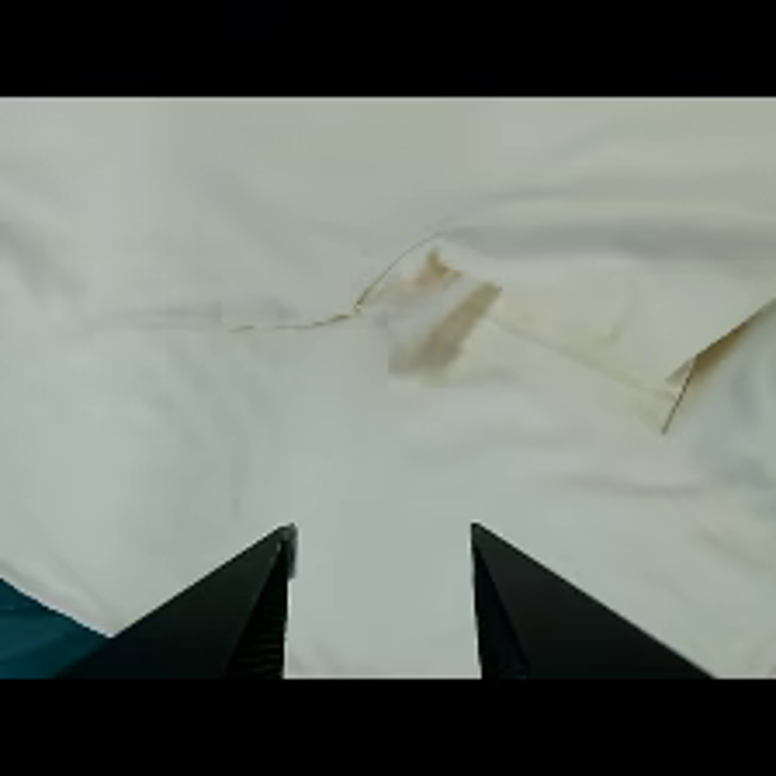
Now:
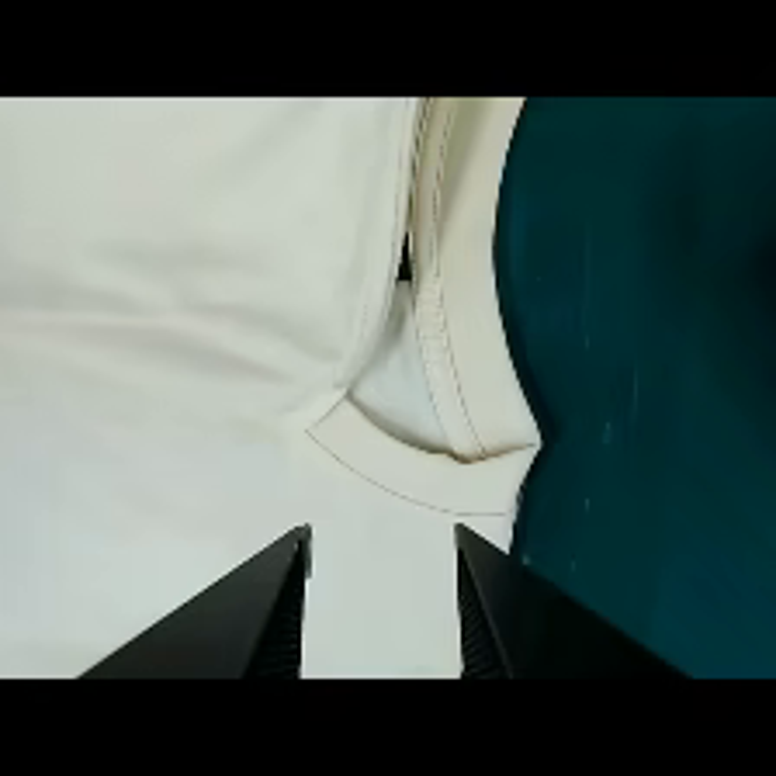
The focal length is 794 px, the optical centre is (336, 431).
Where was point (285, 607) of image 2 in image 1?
on the gripper
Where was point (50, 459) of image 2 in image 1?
[410, 537]
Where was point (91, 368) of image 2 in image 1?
[472, 483]
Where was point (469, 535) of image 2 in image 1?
on the gripper
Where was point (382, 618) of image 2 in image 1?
out of view
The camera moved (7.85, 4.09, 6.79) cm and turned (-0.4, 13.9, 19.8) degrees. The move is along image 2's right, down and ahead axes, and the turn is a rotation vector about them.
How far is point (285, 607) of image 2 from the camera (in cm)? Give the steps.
Same point in image 1: it moves with the camera, so can't triangulate
Depth by eye ≈ 14.3 cm
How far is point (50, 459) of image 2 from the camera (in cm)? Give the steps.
Same point in image 1: (410, 537)
Lens distortion: small
Corrected for the turn = (410, 537) rotated by (0.4, -13.9, -19.8) degrees = (251, 533)
Parallax in x = 251 - 50 = 201 px
Pixels from centre = 251 - 336 = -85 px
Depth = (focal length × move right - pixels from centre × move ahead) / parallax = (794 × 7.85 - (-85) × 6.79) / 201 = (6232.9 - (-577.15)) / 201 = 6810.05 / 201 = 33.9 cm
